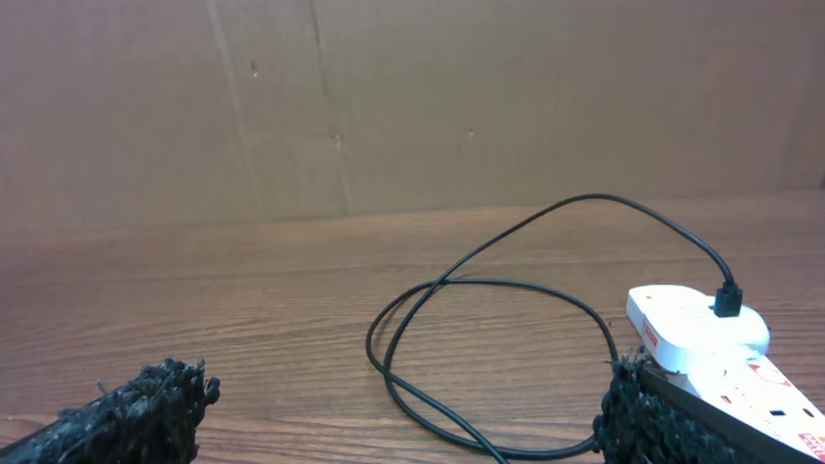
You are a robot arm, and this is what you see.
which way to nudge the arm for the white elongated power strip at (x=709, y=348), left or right Right.
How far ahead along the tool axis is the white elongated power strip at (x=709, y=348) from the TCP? ~14.2cm.
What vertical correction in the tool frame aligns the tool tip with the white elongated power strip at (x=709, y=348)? Down: 11.1cm.
